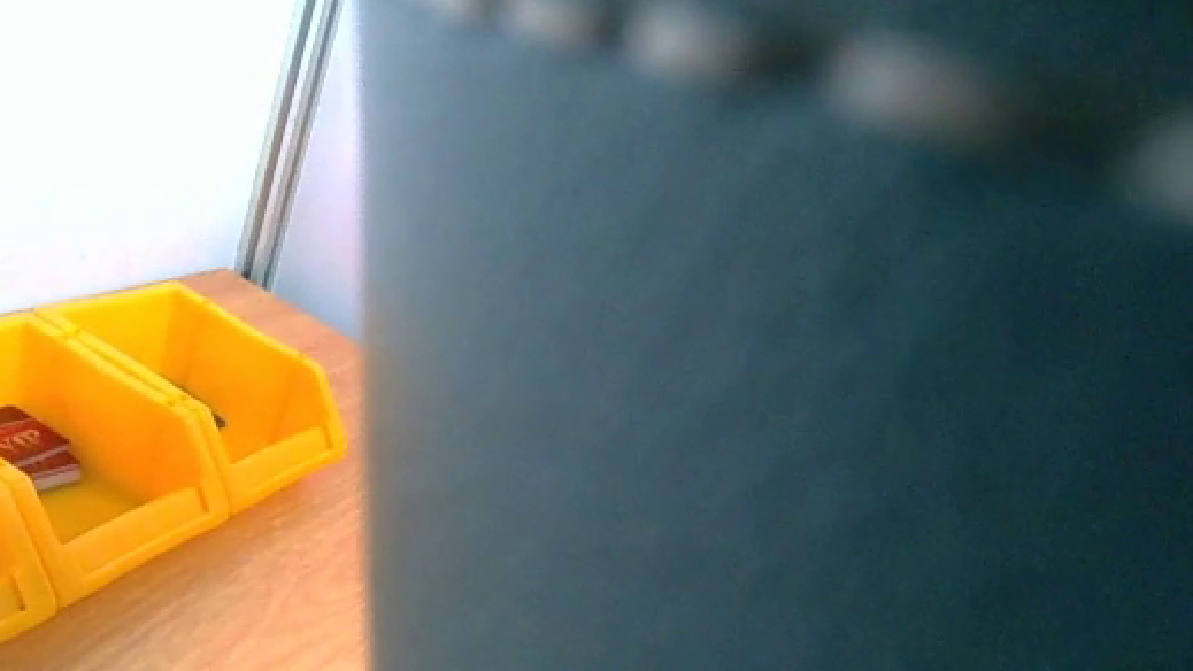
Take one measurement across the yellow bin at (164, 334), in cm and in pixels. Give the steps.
Physical span ≈ 18.4 cm
Edges: (133, 290), (309, 471)
Span in pixels = sqrt((309 - 133)^2 + (471 - 290)^2) = 252 px
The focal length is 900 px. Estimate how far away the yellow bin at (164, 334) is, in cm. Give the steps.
Distance = focal length * physical span / span in pixels = 900 * 18.4 / 252 = 65.7 cm
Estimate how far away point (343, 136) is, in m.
0.855
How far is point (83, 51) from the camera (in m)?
0.642
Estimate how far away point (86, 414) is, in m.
0.558
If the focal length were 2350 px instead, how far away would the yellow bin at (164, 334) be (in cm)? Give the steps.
Distance = focal length * physical span / span in pixels = 2350 * 18.4 / 252 = 171.6 cm
